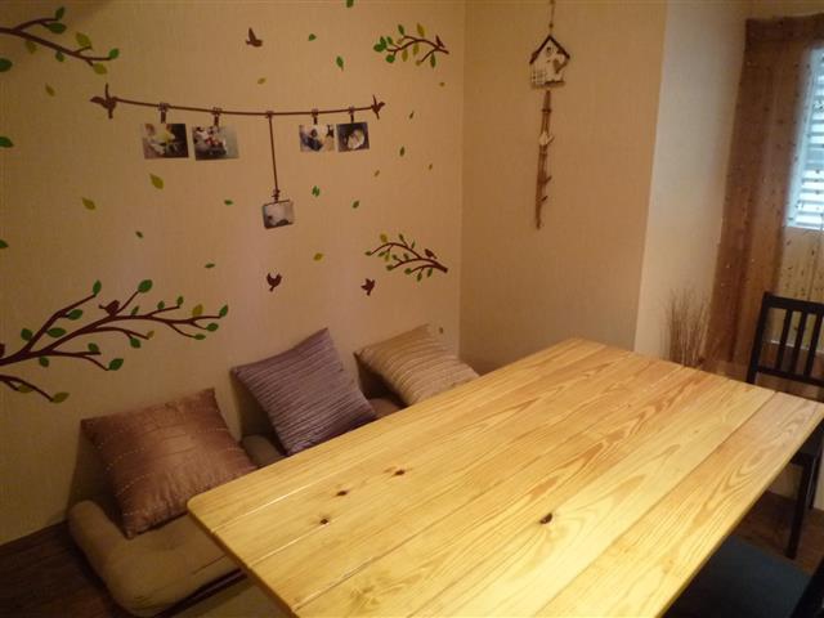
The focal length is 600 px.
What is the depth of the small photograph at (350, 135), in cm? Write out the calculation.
Endpoints: (336, 136), (368, 136)
Real size ≈ 13.1 cm
Size in the image = 368 − 336 = 32 px
Distance from the camera = focal length × real size ÷ size in the image = 600 × 13.1 ÷ 32 = 245.6 cm
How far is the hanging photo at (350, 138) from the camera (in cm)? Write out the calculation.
Endpoints: (336, 136), (368, 136)
Real size ≈ 13.1 cm
Size in the image = 368 − 336 = 32 px
Distance from the camera = focal length × real size ÷ size in the image = 600 × 13.1 ÷ 32 = 245.6 cm
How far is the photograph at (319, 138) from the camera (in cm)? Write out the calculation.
Endpoints: (298, 138), (334, 138)
Real size ≈ 13.8 cm
Size in the image = 334 − 298 = 36 px
Distance from the camera = focal length × real size ÷ size in the image = 600 × 13.8 ÷ 36 = 230.0 cm
